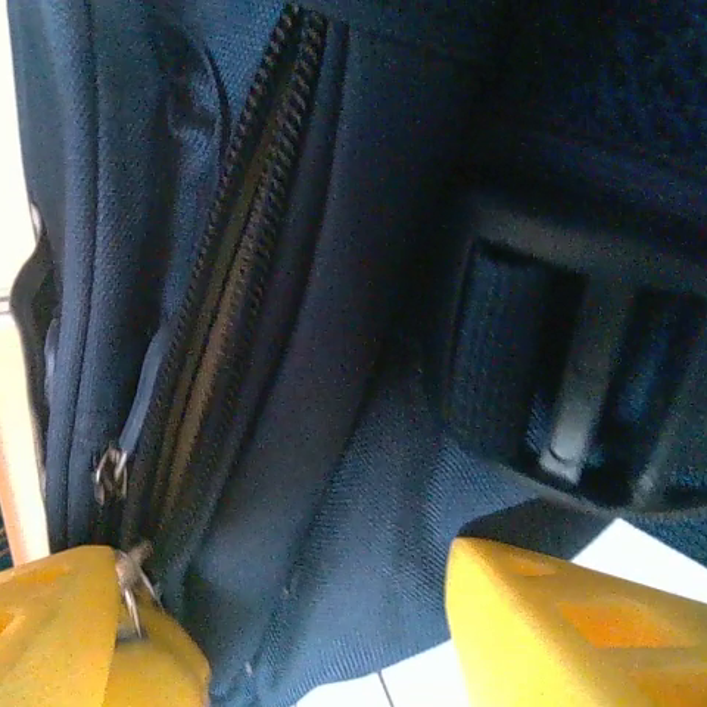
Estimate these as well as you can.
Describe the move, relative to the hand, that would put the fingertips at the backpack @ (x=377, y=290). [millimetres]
Right: 13 mm, up: 45 mm and forward: 9 mm
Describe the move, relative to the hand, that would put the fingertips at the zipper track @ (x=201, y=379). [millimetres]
Left: 12 mm, up: 31 mm and forward: 9 mm
